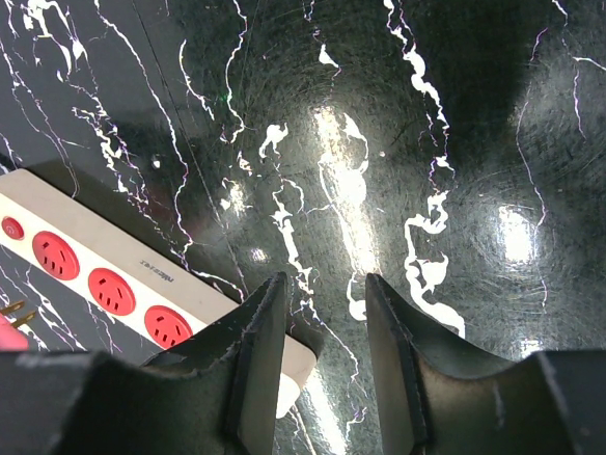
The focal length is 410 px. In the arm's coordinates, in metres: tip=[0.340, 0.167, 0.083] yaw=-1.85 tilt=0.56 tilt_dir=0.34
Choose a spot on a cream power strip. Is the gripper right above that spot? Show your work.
Cream power strip: at (43, 225)
Going straight down, the gripper lands at: (374, 213)
Offset right in the image: about -0.208 m
Offset up in the image: about -0.022 m
Image right, in the arm's axes = (cos(yaw), sin(yaw)) = (cos(-1.85), sin(-1.85)) = (-0.276, -0.961)
Image up, in the arm's axes = (-sin(yaw), cos(yaw)) = (0.961, -0.276)
Move = offset right * image right + offset up * image up = -0.208 * (-0.276, -0.961) + (-0.022) * (0.961, -0.276) = (0.036, 0.206) m
Goal = tip + move = (0.340, 0.167) + (0.036, 0.206) = (0.376, 0.373) m
Length of the move = sqrt(0.036^2 + 0.206^2) = 0.209 m
Lined up (within 0.02 m)? 0.209 >= 0.02, so no
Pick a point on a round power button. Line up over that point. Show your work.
Round power button: at (10, 225)
Going straight down, the gripper lands at: (374, 213)
Offset right in the image: about -0.236 m
Offset up in the image: about -0.025 m
Image right, in the arm's axes = (cos(yaw), sin(yaw)) = (cos(-1.85), sin(-1.85)) = (-0.276, -0.961)
Image up, in the arm's axes = (-sin(yaw), cos(yaw)) = (0.961, -0.276)
Move = offset right * image right + offset up * image up = -0.236 * (-0.276, -0.961) + (-0.025) * (0.961, -0.276) = (0.041, 0.234) m
Goal = tip + move = (0.340, 0.167) + (0.041, 0.234) = (0.381, 0.401) m
Length of the move = sqrt(0.041^2 + 0.234^2) = 0.238 m
Lined up to begin with (within 0.02 m)? 0.238 >= 0.02, so no
